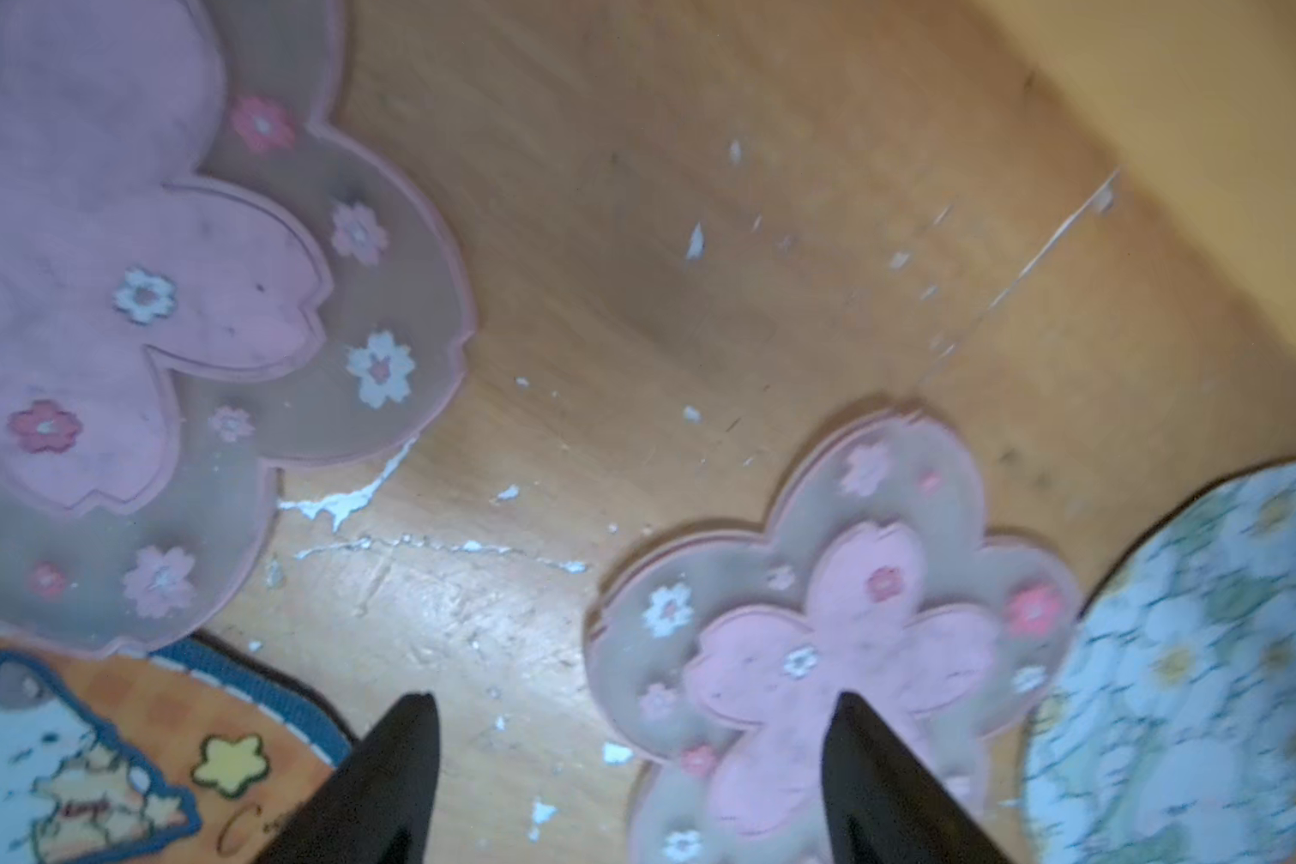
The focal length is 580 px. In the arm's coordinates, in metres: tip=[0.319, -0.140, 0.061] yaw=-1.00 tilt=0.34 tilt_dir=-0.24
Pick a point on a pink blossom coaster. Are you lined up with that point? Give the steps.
Pink blossom coaster: at (870, 599)
Where the gripper would land: (554, 555)
Offset right in the image ≈ 0.091 m
Offset up in the image ≈ -0.023 m
Image right, in the arm's axes = (cos(yaw), sin(yaw)) = (cos(-1.00), sin(-1.00)) = (0.540, -0.841)
Image up, in the arm's axes = (-sin(yaw), cos(yaw)) = (0.841, 0.540)
Move = offset right × image right + offset up × image up = 0.091 × (0.540, -0.841) + (-0.023) × (0.841, 0.540) = (0.030, -0.089) m
Target = tip + move = (0.319, -0.140) + (0.030, -0.089) = (0.349, -0.229) m
Distance to move = √(0.030² + (-0.089)²) = 0.094 m
Lined up (within 0.02 m)? 0.094 ≥ 0.02, so no
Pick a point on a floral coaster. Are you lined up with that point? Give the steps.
Floral coaster: at (1225, 706)
Where the gripper would land: (554, 555)
Offset right in the image ≈ 0.245 m
Offset up in the image ≈ -0.085 m
Image right, in the arm's axes = (cos(yaw), sin(yaw)) = (cos(-1.00), sin(-1.00)) = (0.540, -0.841)
Image up, in the arm's axes = (-sin(yaw), cos(yaw)) = (0.841, 0.540)
Move = offset right × image right + offset up × image up = 0.245 × (0.540, -0.841) + (-0.085) × (0.841, 0.540) = (0.061, -0.252) m
Target = tip + move = (0.319, -0.140) + (0.061, -0.252) = (0.380, -0.392) m
Distance to move = √(0.061² + (-0.252)²) = 0.259 m
Lined up (within 0.02 m)? 0.259 ≥ 0.02, so no
